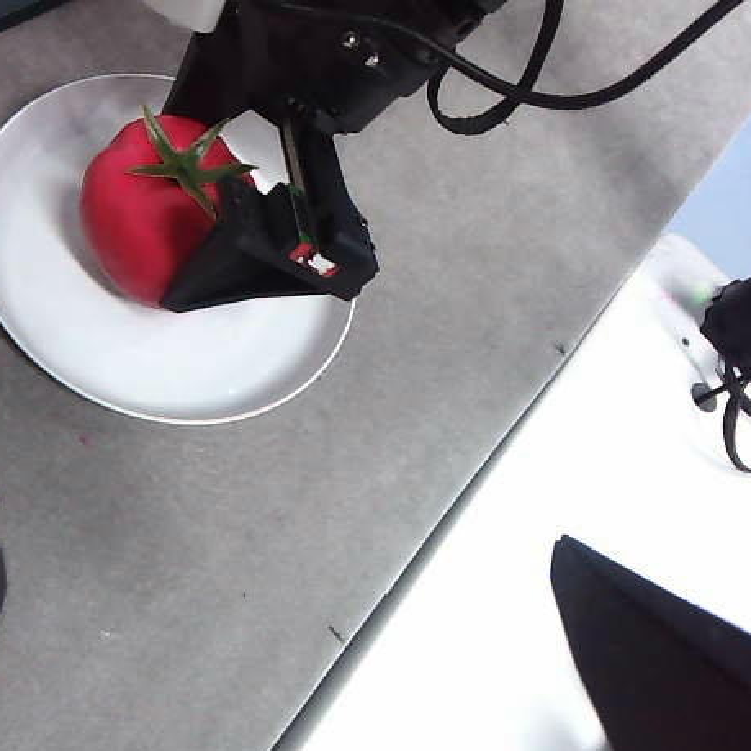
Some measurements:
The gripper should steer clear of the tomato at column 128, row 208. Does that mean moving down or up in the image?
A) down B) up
A) down
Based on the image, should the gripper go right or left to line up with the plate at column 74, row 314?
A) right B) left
B) left
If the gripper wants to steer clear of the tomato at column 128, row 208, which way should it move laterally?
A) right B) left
A) right
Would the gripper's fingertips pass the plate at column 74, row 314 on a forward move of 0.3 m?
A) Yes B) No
A) Yes
